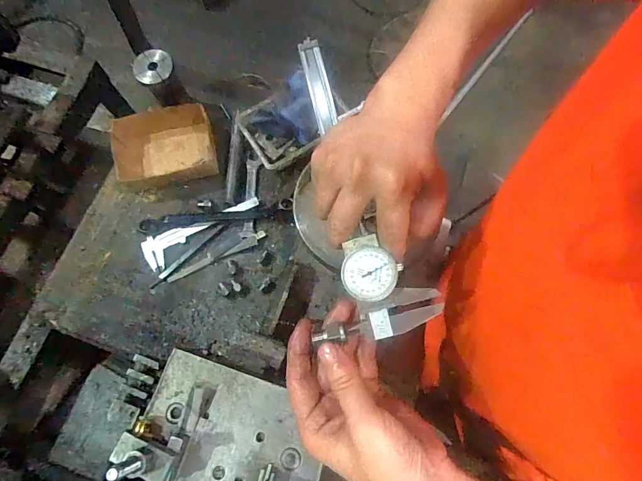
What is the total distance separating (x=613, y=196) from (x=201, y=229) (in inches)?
22.02

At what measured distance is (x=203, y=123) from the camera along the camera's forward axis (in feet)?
2.284

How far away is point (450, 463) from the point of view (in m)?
0.246

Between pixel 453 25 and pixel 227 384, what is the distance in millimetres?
365

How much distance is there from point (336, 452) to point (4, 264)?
4.020 ft

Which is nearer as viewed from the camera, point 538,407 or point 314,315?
point 538,407

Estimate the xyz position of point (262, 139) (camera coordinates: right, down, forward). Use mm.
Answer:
(-102, -176, 670)

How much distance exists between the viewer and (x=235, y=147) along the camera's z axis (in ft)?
2.221

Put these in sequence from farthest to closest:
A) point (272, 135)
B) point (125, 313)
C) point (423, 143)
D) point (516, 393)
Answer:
point (272, 135), point (125, 313), point (516, 393), point (423, 143)

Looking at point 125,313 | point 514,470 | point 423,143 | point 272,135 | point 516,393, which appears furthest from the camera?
point 272,135

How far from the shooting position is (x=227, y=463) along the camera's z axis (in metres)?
0.359

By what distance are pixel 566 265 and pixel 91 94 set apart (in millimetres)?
919

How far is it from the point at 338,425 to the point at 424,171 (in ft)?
0.554

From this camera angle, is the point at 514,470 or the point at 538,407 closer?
the point at 538,407

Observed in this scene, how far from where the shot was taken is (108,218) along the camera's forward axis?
662mm

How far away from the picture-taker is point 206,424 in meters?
0.369

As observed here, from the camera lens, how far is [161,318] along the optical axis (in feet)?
1.975

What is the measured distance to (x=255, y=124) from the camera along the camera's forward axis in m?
0.661

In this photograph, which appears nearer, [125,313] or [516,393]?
[516,393]

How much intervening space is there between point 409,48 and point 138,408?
16.45 inches

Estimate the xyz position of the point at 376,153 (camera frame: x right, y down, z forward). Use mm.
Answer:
(34, -53, 234)

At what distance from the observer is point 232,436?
36.6 cm

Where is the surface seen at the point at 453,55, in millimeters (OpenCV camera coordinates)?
(94, -132, 274)
